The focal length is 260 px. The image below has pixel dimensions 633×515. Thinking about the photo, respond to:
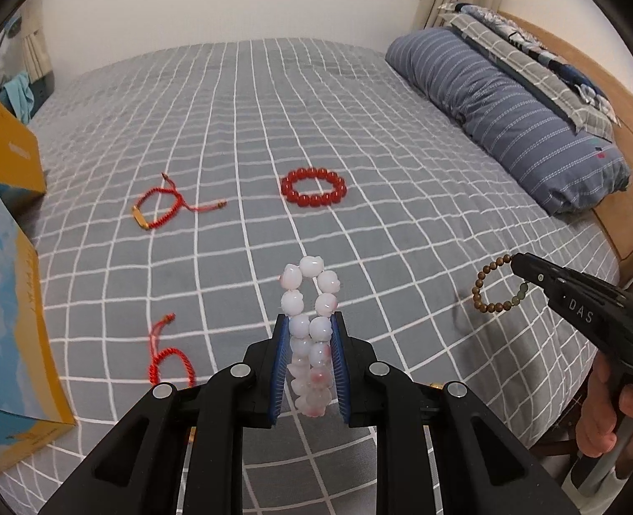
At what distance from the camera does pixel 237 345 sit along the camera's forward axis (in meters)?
0.182

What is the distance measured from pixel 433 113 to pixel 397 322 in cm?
69.7

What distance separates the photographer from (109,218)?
227 mm

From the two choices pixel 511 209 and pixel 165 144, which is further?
pixel 511 209

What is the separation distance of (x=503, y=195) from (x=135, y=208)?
1.915 ft

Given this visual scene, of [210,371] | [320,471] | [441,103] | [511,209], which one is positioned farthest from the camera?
[441,103]

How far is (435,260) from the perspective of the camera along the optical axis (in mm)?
264

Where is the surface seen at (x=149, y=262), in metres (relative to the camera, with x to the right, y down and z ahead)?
(-0.158, 0.004, 0.206)

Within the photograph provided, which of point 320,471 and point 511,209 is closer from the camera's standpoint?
point 320,471

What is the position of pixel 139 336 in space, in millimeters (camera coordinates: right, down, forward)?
(-145, 64, 166)

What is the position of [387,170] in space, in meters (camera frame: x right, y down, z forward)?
(0.106, -0.129, 0.356)

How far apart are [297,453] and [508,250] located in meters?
0.373

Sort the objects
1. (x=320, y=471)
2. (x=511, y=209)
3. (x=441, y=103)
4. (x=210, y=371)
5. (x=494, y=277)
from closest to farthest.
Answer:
(x=320, y=471)
(x=210, y=371)
(x=494, y=277)
(x=511, y=209)
(x=441, y=103)

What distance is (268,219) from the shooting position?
10.19 inches

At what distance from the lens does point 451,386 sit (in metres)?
0.063

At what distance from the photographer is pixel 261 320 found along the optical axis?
0.642 ft

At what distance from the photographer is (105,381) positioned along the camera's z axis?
0.136 m

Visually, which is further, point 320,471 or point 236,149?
point 236,149

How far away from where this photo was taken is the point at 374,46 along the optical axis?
2.779 feet

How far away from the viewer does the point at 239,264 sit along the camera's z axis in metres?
0.220

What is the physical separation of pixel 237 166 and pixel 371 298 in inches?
9.29

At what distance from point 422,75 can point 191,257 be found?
2.921ft

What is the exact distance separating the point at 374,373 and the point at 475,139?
2.413 ft
